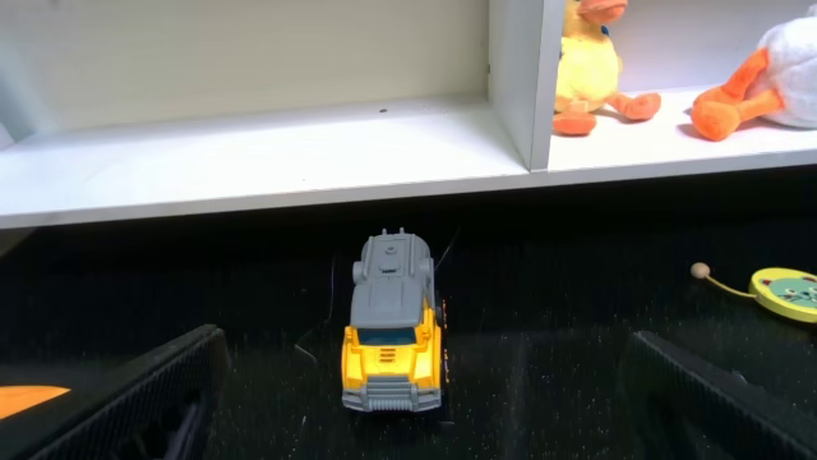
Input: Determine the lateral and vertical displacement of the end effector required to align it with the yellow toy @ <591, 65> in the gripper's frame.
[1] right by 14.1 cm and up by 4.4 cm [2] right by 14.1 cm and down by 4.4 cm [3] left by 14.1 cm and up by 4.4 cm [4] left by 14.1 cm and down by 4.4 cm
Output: 1
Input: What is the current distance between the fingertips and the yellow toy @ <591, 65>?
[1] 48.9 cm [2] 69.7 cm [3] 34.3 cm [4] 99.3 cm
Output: 3
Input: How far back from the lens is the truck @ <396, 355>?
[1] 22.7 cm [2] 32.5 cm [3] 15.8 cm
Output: 1
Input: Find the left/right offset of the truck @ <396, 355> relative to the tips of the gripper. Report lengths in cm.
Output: Left by 0.9 cm
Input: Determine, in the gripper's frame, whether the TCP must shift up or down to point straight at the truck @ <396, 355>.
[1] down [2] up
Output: 1
